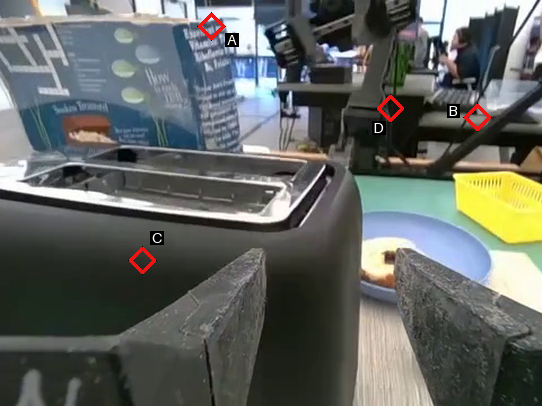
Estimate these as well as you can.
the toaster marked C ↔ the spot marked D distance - 101.2 centimetres
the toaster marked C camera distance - 15.5 centimetres
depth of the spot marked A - 25.1 centimetres
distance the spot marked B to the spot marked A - 98.9 centimetres
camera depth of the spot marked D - 103.7 centimetres
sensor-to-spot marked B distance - 100.2 centimetres
